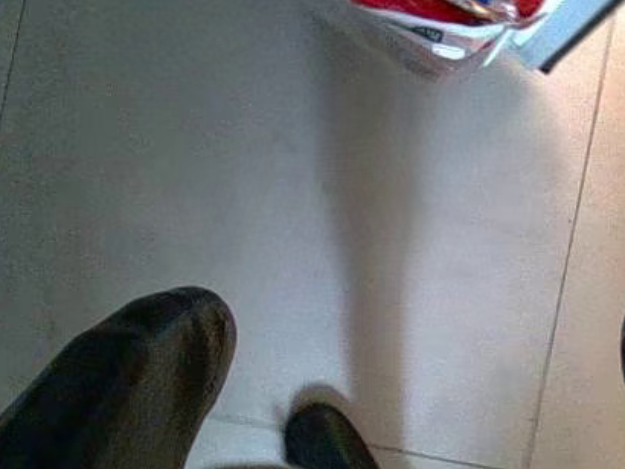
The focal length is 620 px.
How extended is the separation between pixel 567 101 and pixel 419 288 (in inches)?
9.47

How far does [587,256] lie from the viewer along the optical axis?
23.51 inches

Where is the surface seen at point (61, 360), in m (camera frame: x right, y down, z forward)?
(-0.028, 0.014, 0.073)

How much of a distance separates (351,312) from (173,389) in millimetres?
533

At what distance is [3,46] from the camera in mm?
632

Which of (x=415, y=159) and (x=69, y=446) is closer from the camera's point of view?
(x=69, y=446)

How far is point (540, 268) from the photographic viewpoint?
1.968 feet

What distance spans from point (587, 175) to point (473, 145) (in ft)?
0.396

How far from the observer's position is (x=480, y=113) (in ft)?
1.984

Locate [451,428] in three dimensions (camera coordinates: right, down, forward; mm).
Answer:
(140, 195, 604)

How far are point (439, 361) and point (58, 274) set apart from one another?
1.267 ft

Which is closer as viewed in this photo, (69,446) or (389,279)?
(69,446)

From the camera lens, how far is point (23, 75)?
637 mm

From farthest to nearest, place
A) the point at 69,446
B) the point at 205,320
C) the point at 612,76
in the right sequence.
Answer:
the point at 612,76
the point at 205,320
the point at 69,446

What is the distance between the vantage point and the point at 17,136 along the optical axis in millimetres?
635

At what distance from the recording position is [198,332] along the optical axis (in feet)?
0.307

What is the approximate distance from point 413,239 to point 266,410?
0.742ft

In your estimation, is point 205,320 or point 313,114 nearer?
point 205,320

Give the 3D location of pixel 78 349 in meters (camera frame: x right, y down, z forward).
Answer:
(-0.027, 0.013, 0.074)

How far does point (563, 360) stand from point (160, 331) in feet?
1.948

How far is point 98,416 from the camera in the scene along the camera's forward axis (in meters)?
0.065

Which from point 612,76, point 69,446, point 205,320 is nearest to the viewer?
point 69,446

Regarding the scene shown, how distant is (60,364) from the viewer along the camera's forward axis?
2.82 inches
